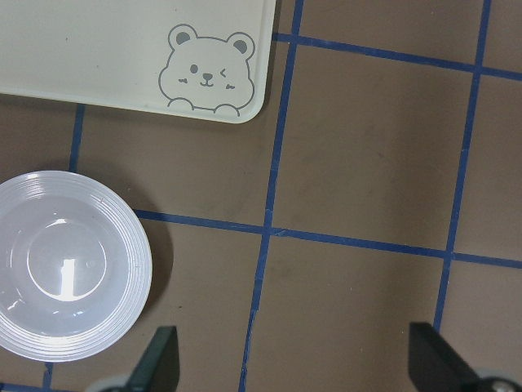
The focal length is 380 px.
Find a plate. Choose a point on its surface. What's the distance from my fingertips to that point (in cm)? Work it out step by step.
Where the fingertips would meet: pixel (290, 332), depth: about 16.0 cm
Plate: pixel (77, 260), depth: about 46.5 cm
Ahead = object depth - fingertip depth = 46.5 - 16.0 = 30.5 cm
Right of the fingertips: about -23.9 cm
Down from the fingertips: about 2.2 cm
Distance = sqrt(ahead^2 + right^2 + down^2) = sqrt(30.5^2 + (-23.9)^2 + 2.2^2) = 38.8 cm
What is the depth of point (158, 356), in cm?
12.3
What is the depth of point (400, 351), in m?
0.494
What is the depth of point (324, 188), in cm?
47.9
